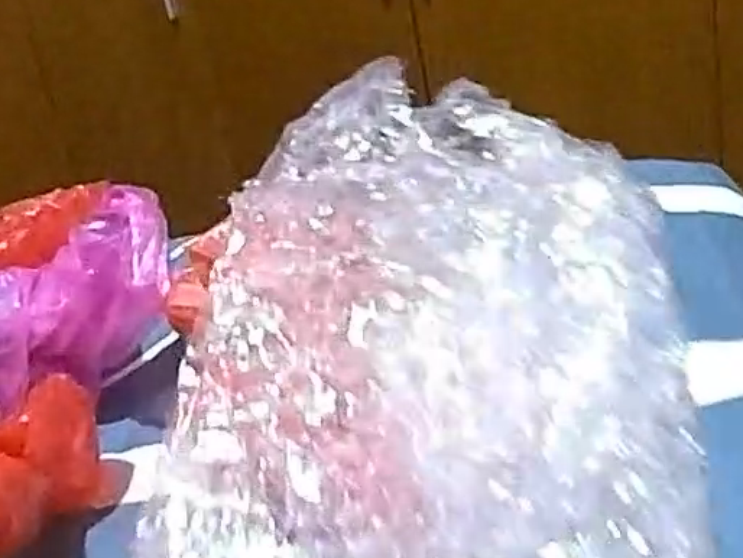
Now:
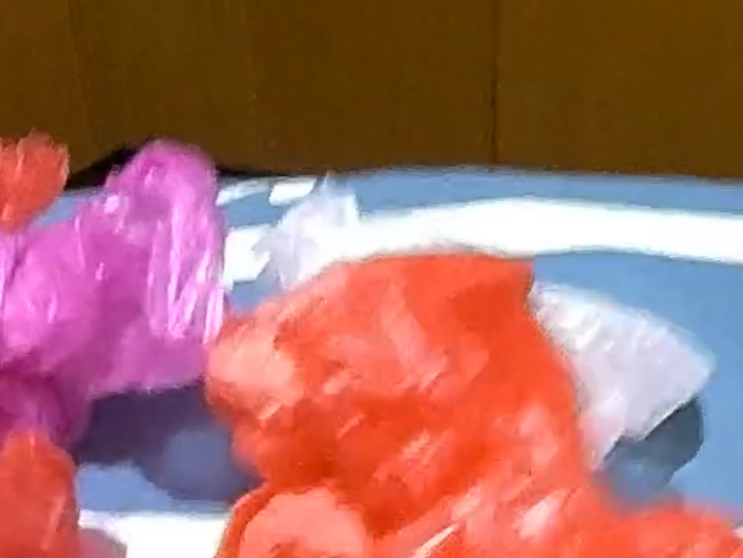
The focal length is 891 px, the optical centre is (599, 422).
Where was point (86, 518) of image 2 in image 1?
[103, 454]
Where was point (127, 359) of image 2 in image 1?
[120, 326]
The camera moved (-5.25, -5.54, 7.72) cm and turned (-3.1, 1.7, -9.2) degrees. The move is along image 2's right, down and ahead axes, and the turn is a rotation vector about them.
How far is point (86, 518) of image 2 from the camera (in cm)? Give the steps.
Same point in image 1: (103, 454)
Lens distortion: too large to triangulate
Depth by eye ≈ 19.5 cm
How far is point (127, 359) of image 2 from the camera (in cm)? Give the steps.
Same point in image 1: (120, 326)
Lens distortion: too large to triangulate
Depth by eye ≈ 17.1 cm
